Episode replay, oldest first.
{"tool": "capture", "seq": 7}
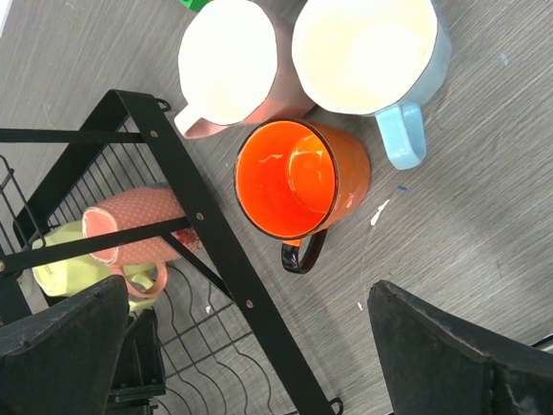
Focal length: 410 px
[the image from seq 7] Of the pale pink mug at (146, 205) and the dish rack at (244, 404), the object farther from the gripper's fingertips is the dish rack.
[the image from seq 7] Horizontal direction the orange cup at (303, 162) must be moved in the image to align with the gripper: left.
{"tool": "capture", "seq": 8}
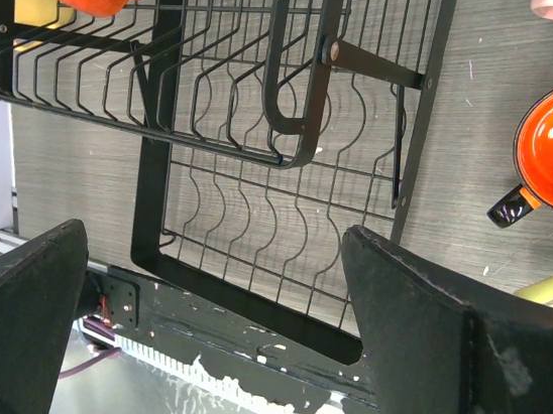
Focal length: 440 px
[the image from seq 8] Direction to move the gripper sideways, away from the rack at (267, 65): left.
